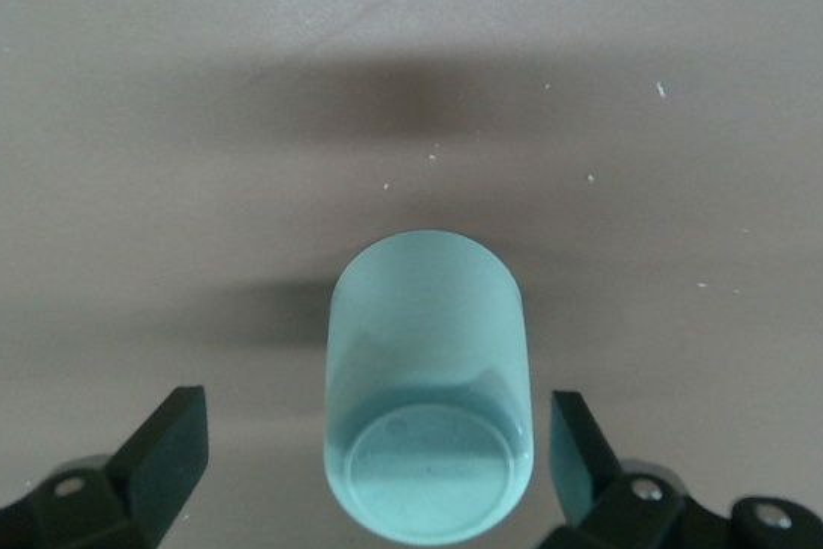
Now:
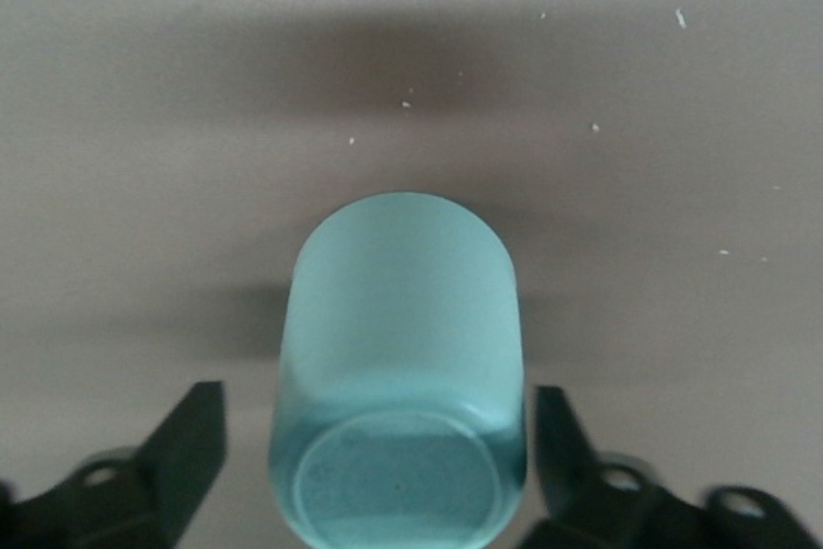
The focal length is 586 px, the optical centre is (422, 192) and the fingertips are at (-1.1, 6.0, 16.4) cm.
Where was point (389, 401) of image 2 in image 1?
[420, 401]
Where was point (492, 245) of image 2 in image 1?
[504, 278]
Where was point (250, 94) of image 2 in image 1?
[293, 129]
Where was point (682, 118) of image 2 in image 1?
[670, 158]
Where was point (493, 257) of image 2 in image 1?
[505, 288]
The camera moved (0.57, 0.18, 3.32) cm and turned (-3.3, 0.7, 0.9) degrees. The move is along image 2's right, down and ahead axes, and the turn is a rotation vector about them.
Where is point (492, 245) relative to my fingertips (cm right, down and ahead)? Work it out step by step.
Same point in image 1: (504, 278)
Lens distortion: small
With the camera's turn undone = (504, 278) rotated by (3.3, -0.7, -0.9) degrees = (497, 242)
Parallax in x = 497 - 492 = 5 px, too small to triangulate
Estimated depth ≈ 18.6 cm
Right of the camera = (x - centre x) * depth / focal length = (492 - 422) * 18.6 / 586 = 2.2 cm
Down from the camera = (y - centre y) * depth / focal length = (245 - 192) * 18.6 / 586 = 1.7 cm
From the fingertips = (right, down, depth) - fingertips = (2.2, 1.7, 18.6) - (-1.1, 6.0, 16.4) = (3.3, -4.3, 2.2) cm
Between the fingers? no
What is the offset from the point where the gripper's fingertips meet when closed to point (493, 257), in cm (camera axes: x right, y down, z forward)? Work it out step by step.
Same point in image 1: (505, 288)
Lens distortion: small
With the camera's turn undone = (505, 288) rotated by (3.3, -0.7, -0.9) degrees = (498, 252)
Parallax in x = 498 - 493 = 5 px, too small to triangulate
Estimated depth ≈ 18.2 cm
Right of the camera = (x - centre x) * depth / focal length = (493 - 422) * 18.2 / 586 = 2.2 cm
Down from the camera = (y - centre y) * depth / focal length = (257 - 192) * 18.2 / 586 = 2.0 cm
From the fingertips = (right, down, depth) - fingertips = (2.2, 2.0, 18.2) - (-1.1, 6.0, 16.4) = (3.3, -4.0, 1.8) cm
Between the fingers? no
